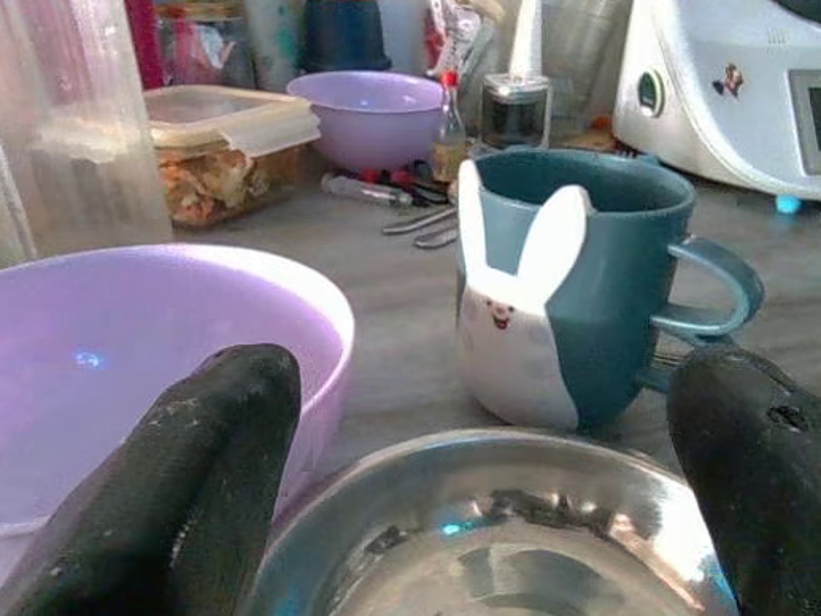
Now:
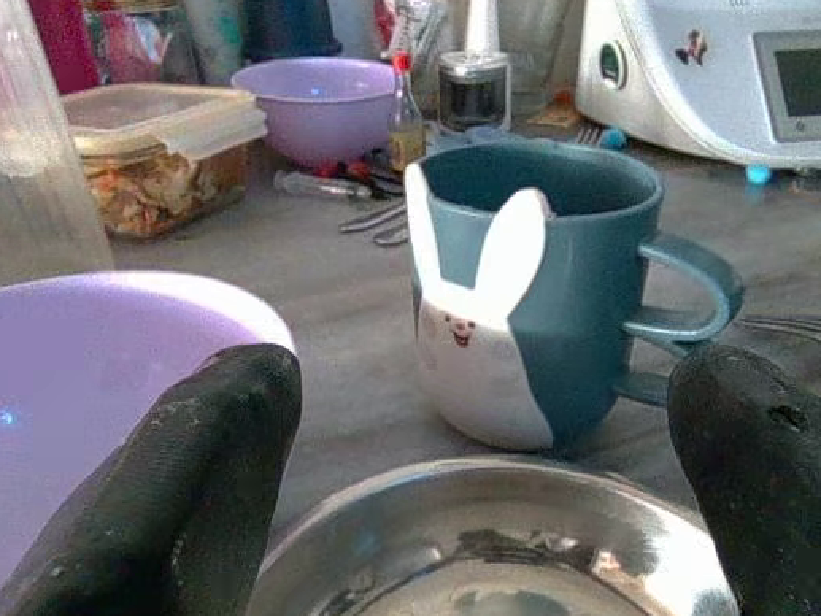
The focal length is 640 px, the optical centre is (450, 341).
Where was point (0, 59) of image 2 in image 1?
[96, 53]
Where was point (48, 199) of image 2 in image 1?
[124, 182]
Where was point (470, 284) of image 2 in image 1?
[513, 271]
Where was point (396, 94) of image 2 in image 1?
[442, 108]
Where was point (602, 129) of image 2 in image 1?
[637, 154]
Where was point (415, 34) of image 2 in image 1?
[462, 54]
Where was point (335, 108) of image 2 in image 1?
[384, 119]
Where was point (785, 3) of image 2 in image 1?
[820, 43]
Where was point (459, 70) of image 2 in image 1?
[503, 91]
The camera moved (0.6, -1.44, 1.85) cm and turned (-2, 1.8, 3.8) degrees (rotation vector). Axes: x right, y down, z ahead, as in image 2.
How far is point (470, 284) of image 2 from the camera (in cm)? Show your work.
Match in image 1: (513, 271)
Lens distortion: small
Corrected for the turn = (513, 271) rotated by (2, -1.8, -3.8) degrees = (487, 245)
Disparity in y = 245 - 284 = -39 px
Pixels from centre = 245 - 341 = -96 px
Depth = (focal length × move down - pixels from centre × move ahead) / disparity = (640 × (-1.44) - (-96) × 1.85) / (-39) = (-921.6 - (-177.6)) / (-39) = -744 / (-39) = 19.1 cm
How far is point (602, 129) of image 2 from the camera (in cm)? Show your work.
Match in image 1: (637, 154)
Lens distortion: small
Corrected for the turn = (637, 154) rotated by (2, -1.8, -3.8) degrees = (604, 120)
Disparity in y = 120 - 129 = -9 px, too small to triangulate
Estimated depth ≈ 58.0 cm
